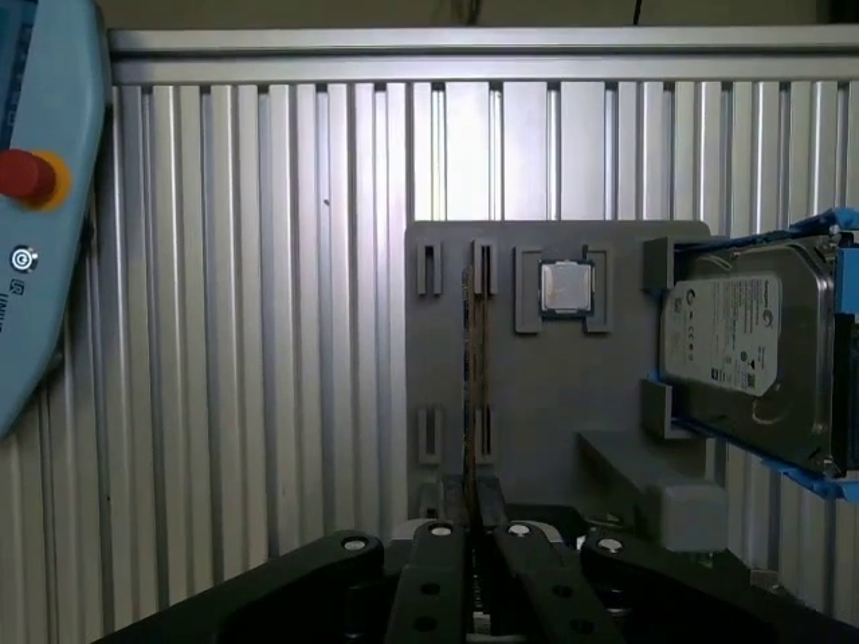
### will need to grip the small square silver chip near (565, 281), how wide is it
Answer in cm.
3.3 cm

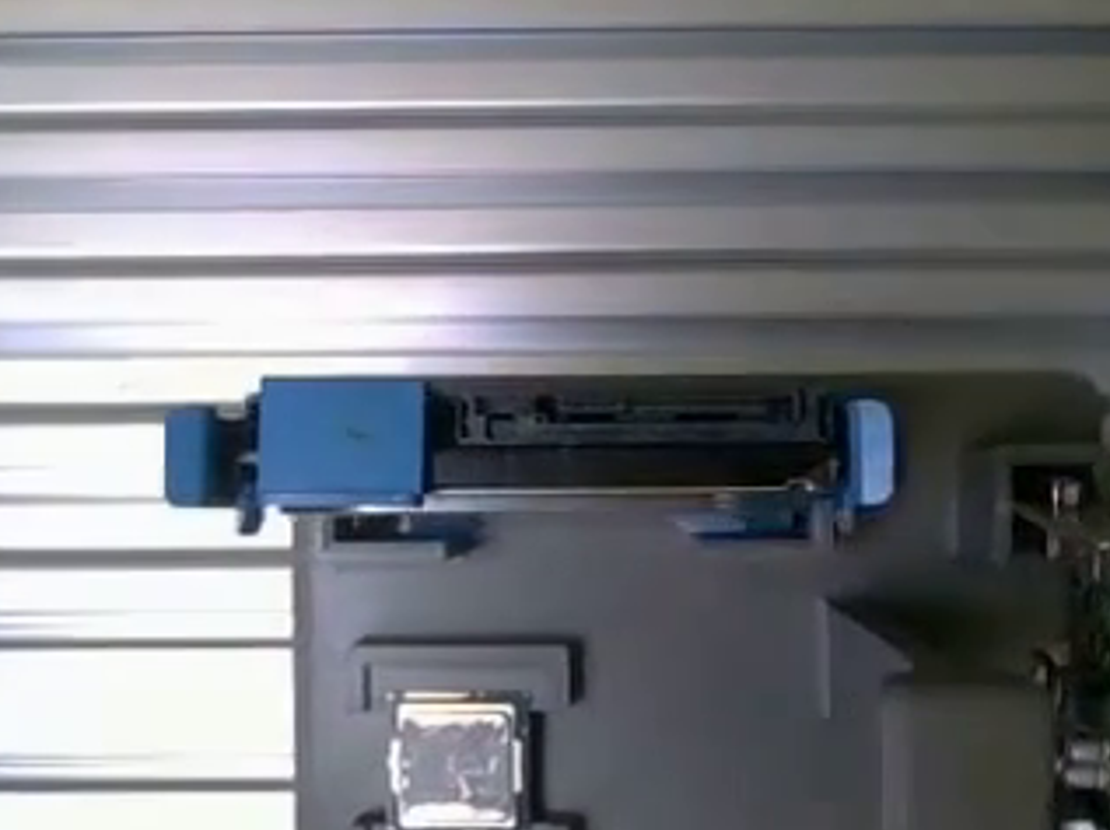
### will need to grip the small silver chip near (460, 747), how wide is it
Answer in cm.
3.4 cm

